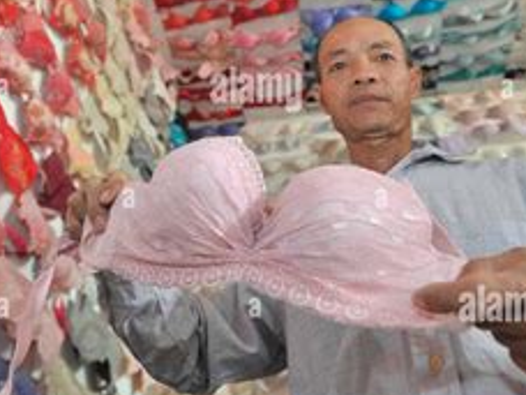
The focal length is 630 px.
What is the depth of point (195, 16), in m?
1.900
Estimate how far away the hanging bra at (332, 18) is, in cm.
187.4
